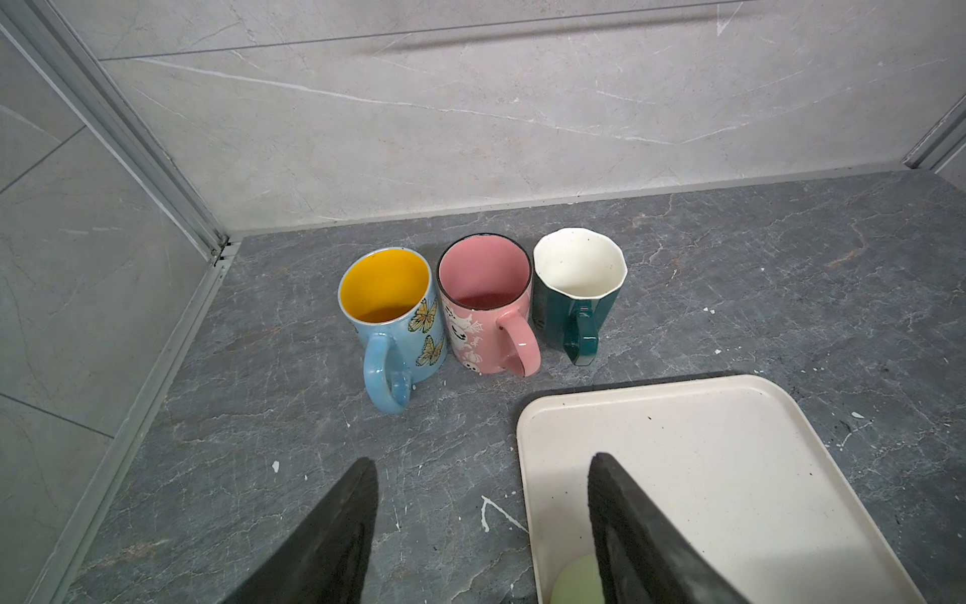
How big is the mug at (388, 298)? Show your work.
True size ~ 13.1 cm
Edge pixels: (373, 251), (415, 382)
Size in the image = sqrt((415 - 373)**2 + (382 - 251)**2) = 138 px
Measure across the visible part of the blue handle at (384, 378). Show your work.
True size ~ 7.0 cm
Edge pixels: (367, 341), (401, 412)
Size in the image = sqrt((401 - 367)**2 + (412 - 341)**2) = 79 px
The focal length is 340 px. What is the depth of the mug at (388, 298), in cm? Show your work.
Depth = focal length * true size / size in the image = 340 * 13.1 / 138 = 32.3 cm
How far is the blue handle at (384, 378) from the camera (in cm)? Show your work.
Depth = focal length * true size / size in the image = 340 * 7.0 / 79 = 30.1 cm
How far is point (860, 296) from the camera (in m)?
0.408
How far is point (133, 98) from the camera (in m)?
0.417
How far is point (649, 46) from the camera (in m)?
0.423
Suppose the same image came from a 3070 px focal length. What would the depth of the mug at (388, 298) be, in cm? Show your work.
Depth = focal length * true size / size in the image = 3070 * 13.1 / 138 = 291.4 cm
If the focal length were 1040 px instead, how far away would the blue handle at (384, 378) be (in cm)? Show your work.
Depth = focal length * true size / size in the image = 1040 * 7.0 / 79 = 92.2 cm
